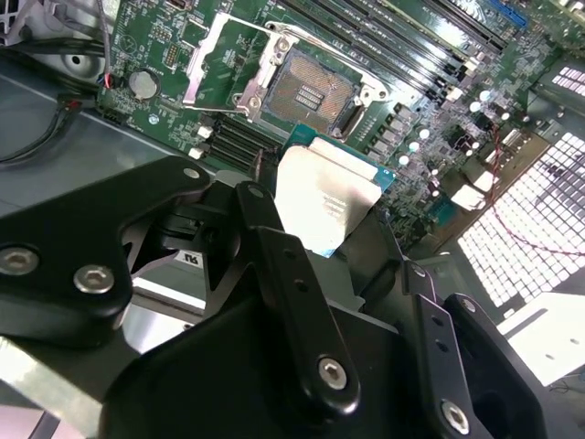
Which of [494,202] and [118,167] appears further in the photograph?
[494,202]

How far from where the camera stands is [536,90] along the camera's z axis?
27.1 cm

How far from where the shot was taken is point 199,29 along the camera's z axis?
0.818 feet

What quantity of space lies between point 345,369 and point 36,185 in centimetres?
21.2

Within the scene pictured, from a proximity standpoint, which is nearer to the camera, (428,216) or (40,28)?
(40,28)

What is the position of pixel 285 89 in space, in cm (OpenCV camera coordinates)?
(-0.4, -9.5, 26.9)

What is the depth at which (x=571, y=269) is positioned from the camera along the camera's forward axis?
211mm

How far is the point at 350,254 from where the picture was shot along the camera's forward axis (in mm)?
157

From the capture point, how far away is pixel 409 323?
0.312 ft

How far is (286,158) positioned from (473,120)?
21.2 centimetres

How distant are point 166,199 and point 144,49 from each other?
0.214 meters

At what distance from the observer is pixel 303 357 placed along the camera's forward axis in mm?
64

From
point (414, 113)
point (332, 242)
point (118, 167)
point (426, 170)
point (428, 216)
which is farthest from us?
point (428, 216)

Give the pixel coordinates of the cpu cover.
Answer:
[218,57]

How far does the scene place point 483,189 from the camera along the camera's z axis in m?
0.289

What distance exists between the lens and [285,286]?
0.257ft

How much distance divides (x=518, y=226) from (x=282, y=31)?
0.215 meters

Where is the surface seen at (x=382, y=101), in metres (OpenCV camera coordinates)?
(0.070, -0.088, 0.276)
